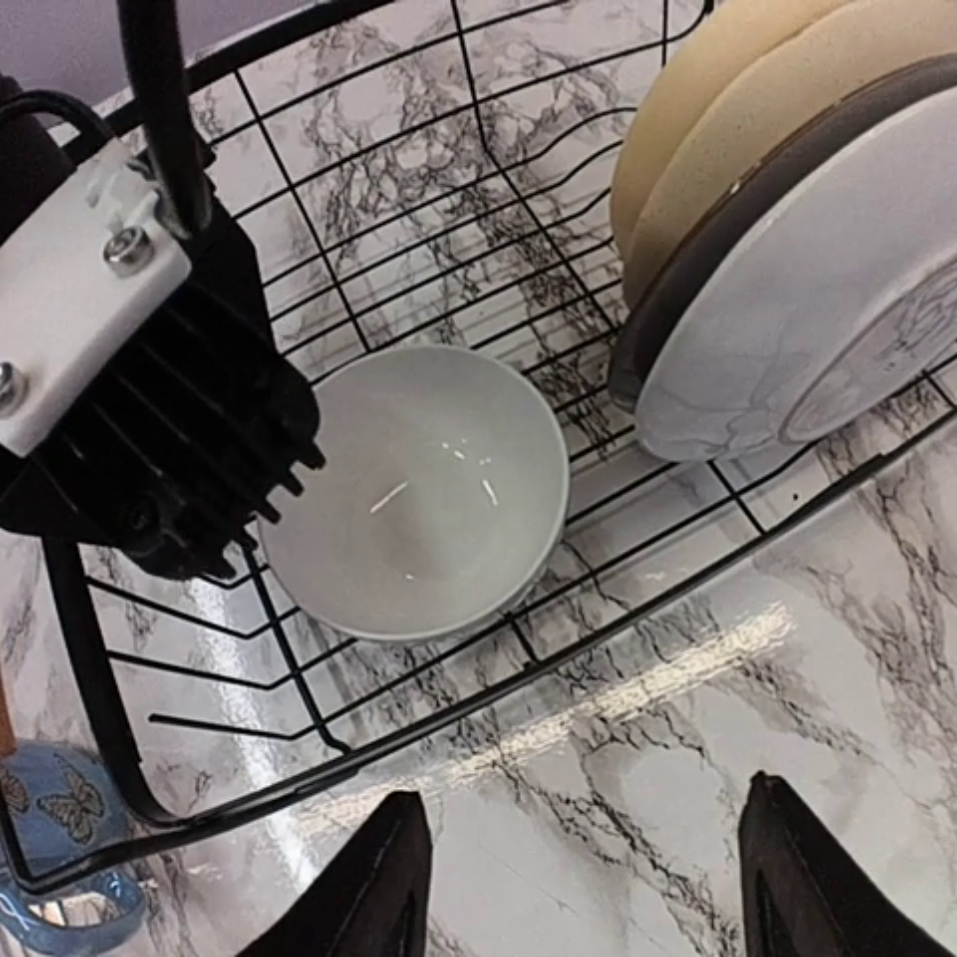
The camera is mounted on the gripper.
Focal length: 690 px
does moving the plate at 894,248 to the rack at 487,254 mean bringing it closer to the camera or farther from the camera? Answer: farther
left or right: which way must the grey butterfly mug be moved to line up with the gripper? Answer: right
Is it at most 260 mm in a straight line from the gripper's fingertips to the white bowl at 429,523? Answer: yes
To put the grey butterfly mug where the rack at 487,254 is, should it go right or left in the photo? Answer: right
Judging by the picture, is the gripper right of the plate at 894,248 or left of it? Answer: left
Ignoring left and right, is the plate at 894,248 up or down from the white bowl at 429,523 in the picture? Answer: up
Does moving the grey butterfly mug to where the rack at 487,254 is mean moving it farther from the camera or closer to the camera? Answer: farther
